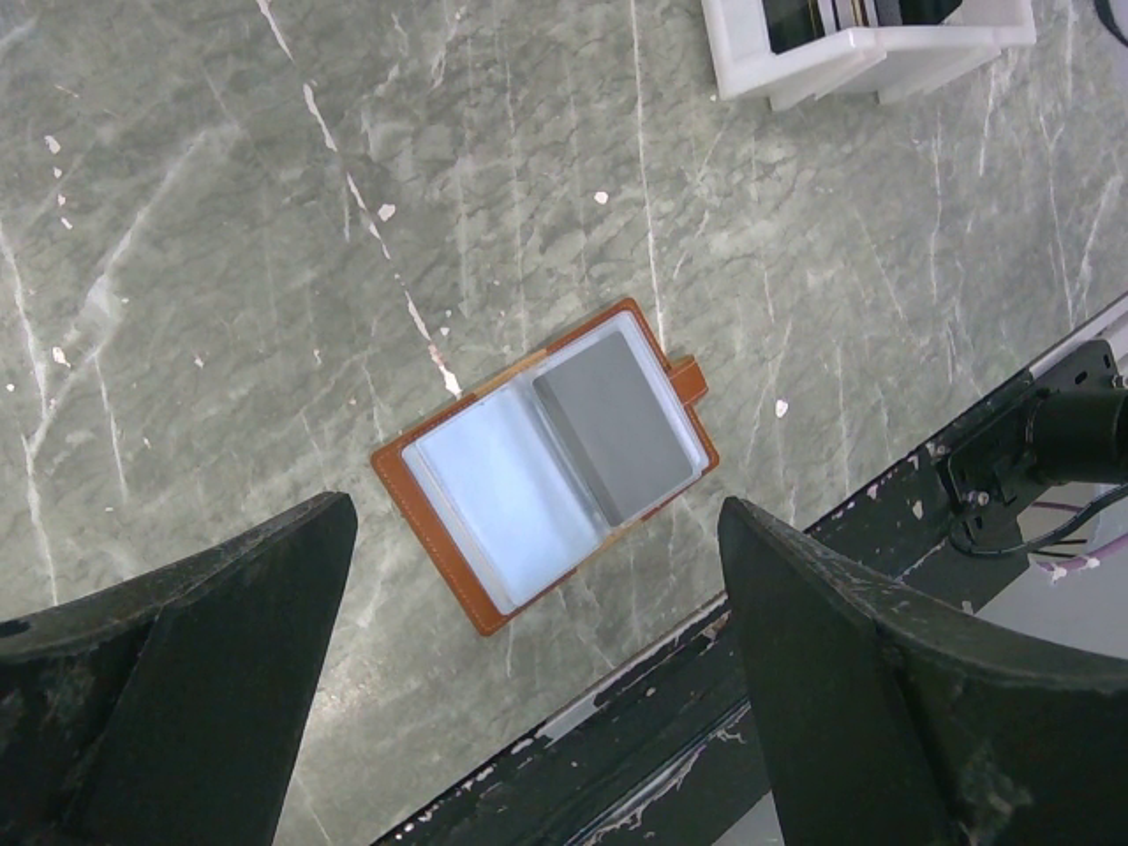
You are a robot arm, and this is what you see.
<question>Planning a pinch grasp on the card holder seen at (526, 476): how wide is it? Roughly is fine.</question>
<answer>0.10m or so.</answer>
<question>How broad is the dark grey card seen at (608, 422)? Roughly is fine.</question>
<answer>Roughly 0.05m.</answer>
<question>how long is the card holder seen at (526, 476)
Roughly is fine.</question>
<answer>Around 0.17m long.</answer>
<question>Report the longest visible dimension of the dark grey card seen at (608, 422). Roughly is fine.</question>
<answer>That's around 0.08m.</answer>
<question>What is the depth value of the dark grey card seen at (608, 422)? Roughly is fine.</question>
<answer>0.35m or so.</answer>
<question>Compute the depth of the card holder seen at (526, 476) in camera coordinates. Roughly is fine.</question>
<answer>Close to 0.33m.</answer>
